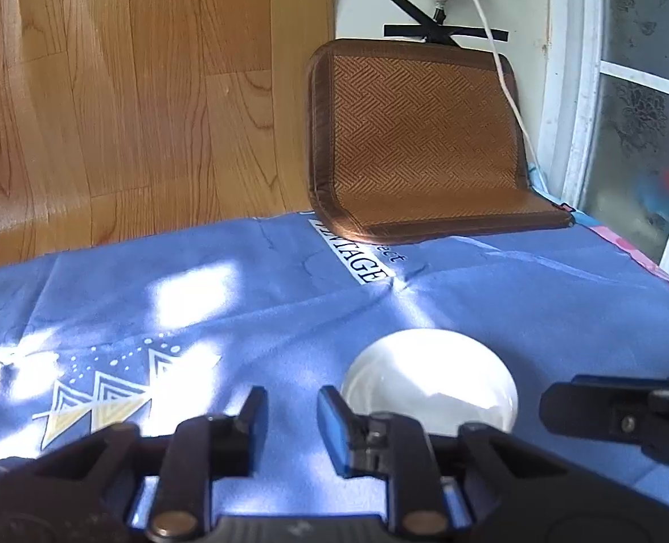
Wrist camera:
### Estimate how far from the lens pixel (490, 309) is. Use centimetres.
Maybe 35.8 cm.

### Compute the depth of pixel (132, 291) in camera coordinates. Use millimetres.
381 mm from the camera.

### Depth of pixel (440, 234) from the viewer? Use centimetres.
About 48.4 cm.

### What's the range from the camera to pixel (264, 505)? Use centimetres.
Estimated at 20.1 cm.

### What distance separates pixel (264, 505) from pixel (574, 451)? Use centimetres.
Approximately 20.1 cm.

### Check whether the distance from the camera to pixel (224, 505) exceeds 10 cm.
Yes.

